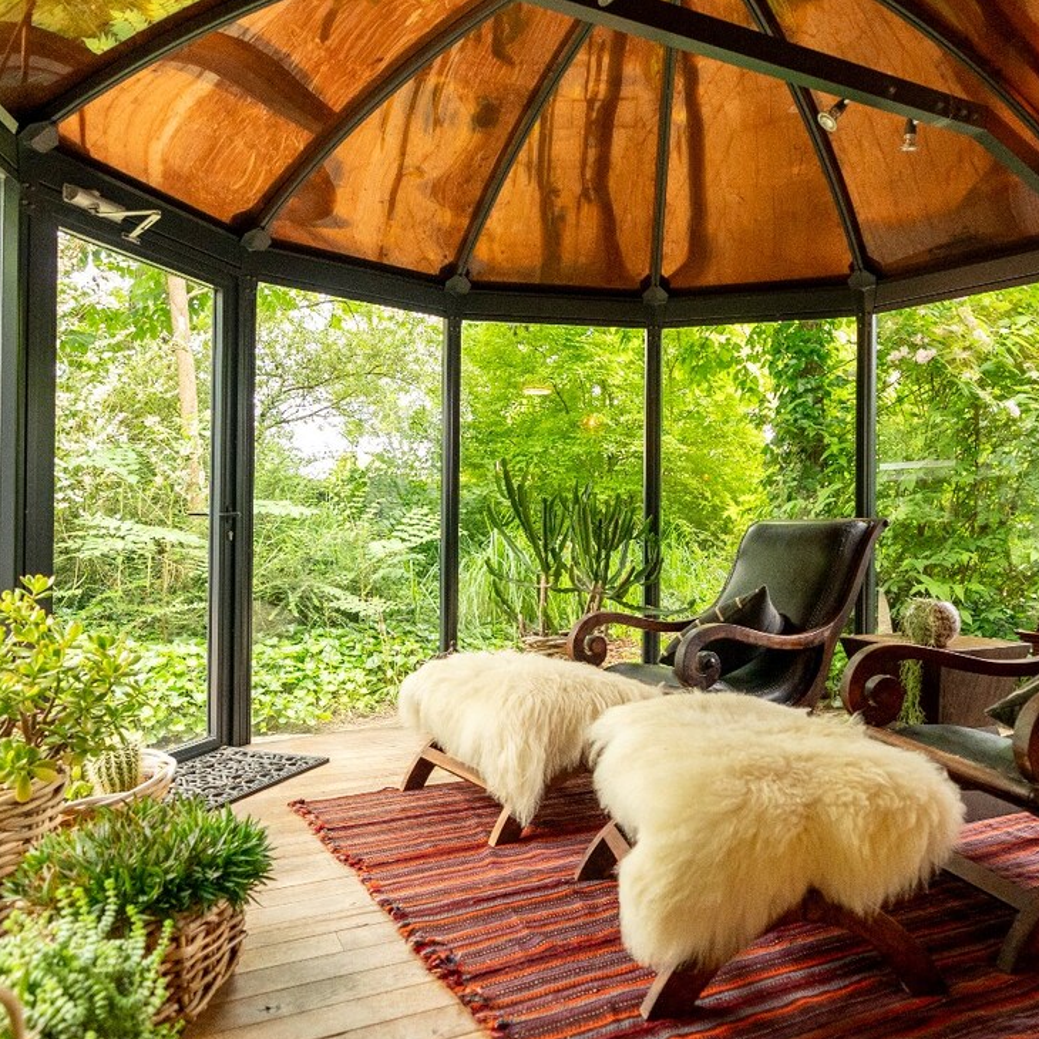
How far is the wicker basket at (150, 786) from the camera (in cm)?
205.5
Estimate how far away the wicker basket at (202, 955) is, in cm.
163.6
